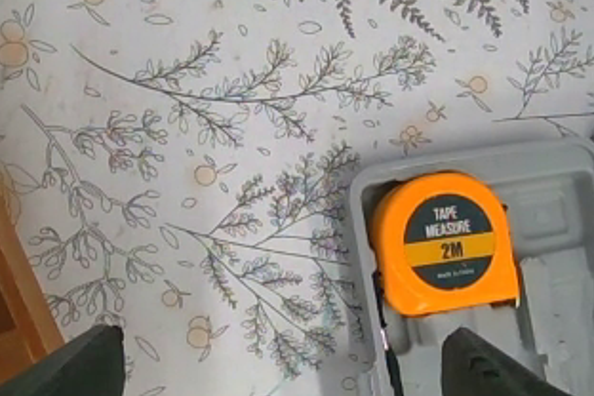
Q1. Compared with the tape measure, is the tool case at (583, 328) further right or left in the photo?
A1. Right

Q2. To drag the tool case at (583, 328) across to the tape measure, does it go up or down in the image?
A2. Up

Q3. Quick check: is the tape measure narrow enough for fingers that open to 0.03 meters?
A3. No

